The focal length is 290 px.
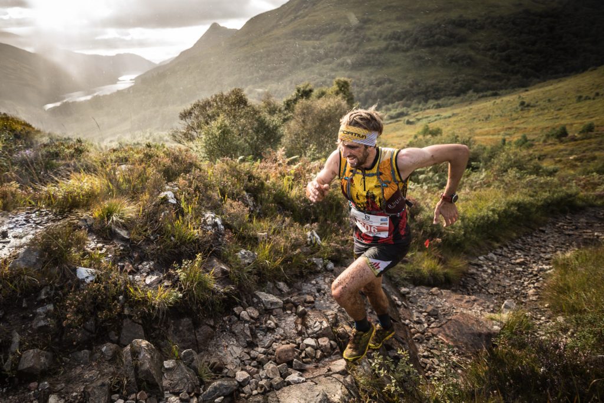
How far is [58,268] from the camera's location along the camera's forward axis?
3010mm

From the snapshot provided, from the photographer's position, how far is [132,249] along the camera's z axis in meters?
3.66

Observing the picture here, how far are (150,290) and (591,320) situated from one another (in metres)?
5.84

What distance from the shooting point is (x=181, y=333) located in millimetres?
3115

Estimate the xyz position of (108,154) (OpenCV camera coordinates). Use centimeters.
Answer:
(-418, -102, 622)

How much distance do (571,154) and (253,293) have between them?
26809 millimetres

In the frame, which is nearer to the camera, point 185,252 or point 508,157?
point 185,252

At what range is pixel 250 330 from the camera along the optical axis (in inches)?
135

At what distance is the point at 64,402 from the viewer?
7.49 feet

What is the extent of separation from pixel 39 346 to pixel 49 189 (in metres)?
2.40

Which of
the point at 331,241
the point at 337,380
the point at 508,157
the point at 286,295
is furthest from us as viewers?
the point at 508,157

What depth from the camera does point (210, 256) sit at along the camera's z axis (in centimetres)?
394

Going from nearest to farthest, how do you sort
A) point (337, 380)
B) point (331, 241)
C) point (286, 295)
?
point (337, 380) < point (286, 295) < point (331, 241)

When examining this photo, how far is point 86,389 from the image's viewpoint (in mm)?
2398

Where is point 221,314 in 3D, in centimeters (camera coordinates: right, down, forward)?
(-97, 136, 346)

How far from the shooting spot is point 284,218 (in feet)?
17.8

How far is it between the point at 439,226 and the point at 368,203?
541 cm

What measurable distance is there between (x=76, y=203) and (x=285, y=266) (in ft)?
10.2

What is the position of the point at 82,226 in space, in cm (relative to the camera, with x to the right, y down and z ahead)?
(-281, 32, 367)

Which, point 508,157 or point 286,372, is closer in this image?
point 286,372

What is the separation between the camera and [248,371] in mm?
2961

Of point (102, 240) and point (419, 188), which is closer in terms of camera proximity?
point (102, 240)

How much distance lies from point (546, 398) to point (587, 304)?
2.93 metres
